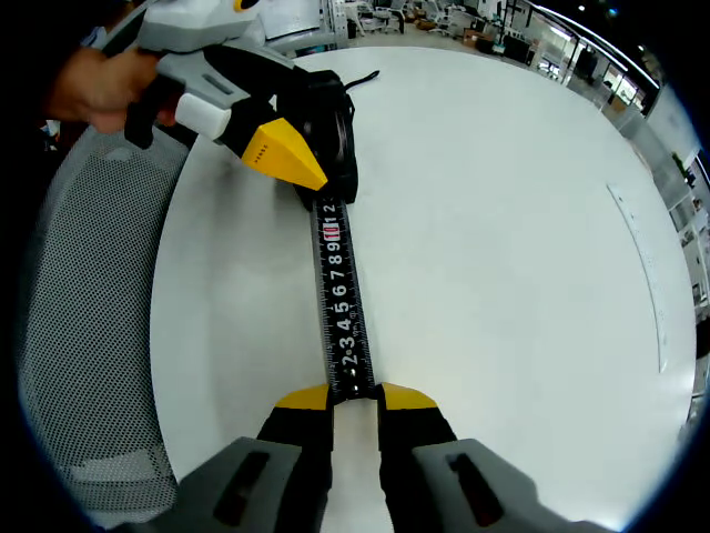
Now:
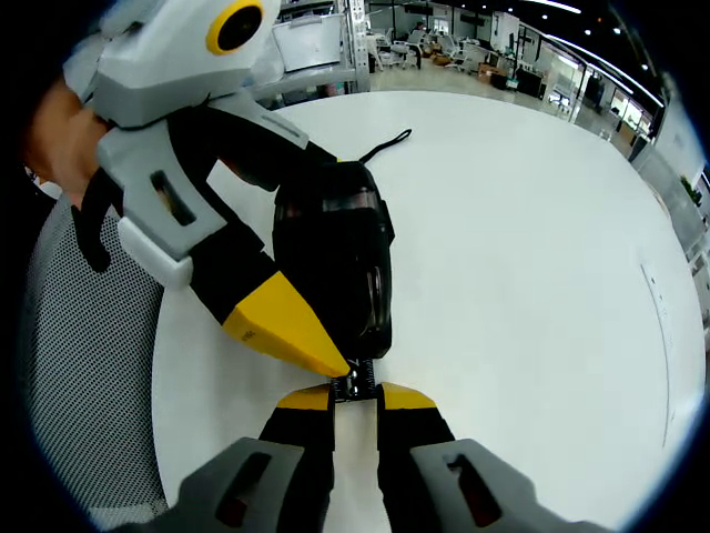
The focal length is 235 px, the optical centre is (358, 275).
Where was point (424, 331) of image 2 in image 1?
[391, 188]
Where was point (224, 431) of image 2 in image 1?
[224, 292]
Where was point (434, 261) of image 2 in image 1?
[397, 148]
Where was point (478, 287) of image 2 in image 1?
[435, 163]
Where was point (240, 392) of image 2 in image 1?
[241, 252]
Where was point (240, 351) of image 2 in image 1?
[243, 222]
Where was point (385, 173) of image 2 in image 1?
[359, 100]
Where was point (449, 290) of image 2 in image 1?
[410, 164]
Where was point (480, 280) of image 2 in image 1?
[436, 159]
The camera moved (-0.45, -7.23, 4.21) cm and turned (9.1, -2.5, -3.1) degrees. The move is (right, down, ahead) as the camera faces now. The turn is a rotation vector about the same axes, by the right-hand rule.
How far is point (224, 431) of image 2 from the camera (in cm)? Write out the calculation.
In image 1: (224, 292)
Lens distortion: too large to triangulate
Estimated depth ≈ 11.2 cm
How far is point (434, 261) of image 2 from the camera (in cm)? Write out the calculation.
In image 1: (397, 148)
Lens distortion: too large to triangulate
Estimated depth ≈ 16.2 cm
